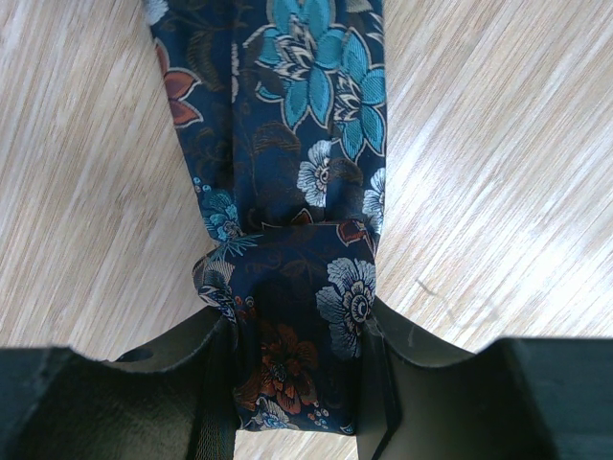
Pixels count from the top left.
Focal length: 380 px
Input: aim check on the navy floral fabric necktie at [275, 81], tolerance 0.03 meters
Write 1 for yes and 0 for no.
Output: 0
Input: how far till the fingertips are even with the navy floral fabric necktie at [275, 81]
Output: Estimated 1.2 inches.
